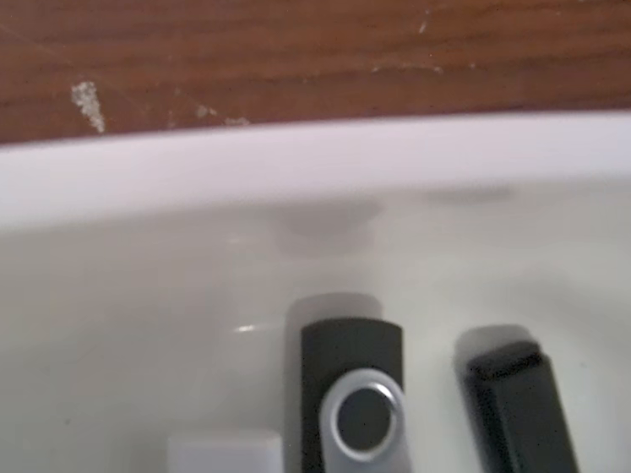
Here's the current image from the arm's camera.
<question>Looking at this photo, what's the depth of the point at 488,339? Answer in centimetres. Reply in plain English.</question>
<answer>The camera sees the point at 488,339 at a depth of 11.4 centimetres.</answer>
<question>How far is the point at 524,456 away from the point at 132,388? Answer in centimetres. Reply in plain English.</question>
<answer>The distance from the point at 524,456 to the point at 132,388 is 7.1 centimetres.</answer>
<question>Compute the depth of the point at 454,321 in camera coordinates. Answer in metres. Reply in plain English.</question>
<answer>From the lens, the point at 454,321 is about 0.113 metres away.</answer>
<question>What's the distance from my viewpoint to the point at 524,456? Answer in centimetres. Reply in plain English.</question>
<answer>Measured from the camera, the point at 524,456 is 11.0 centimetres away.</answer>
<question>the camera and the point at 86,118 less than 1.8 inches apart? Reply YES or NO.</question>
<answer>NO</answer>
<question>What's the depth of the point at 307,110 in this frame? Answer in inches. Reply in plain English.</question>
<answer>The point at 307,110 has a depth from the camera of 4.4 inches.</answer>
